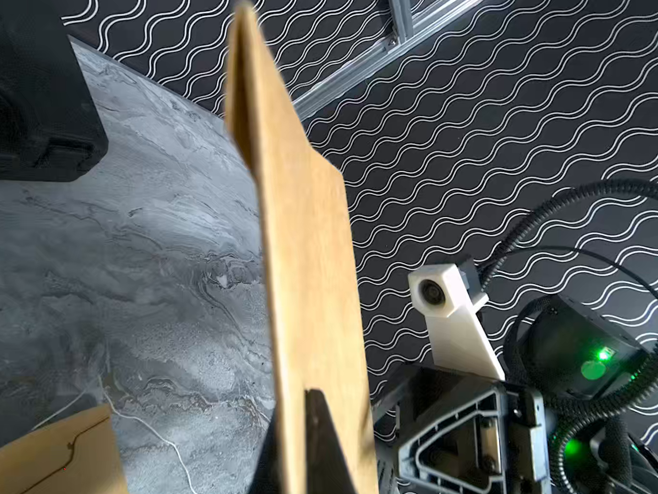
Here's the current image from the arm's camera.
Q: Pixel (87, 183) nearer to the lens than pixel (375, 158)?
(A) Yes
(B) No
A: A
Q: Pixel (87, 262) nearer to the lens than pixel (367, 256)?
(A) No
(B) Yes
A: B
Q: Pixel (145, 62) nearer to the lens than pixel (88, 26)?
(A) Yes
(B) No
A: B
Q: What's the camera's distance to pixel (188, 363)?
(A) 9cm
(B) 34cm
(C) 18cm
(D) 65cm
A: B
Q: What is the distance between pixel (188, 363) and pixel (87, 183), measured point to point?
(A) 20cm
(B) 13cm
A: A
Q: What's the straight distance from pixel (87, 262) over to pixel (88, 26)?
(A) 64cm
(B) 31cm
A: B
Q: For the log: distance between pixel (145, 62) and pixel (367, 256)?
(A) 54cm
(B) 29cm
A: A
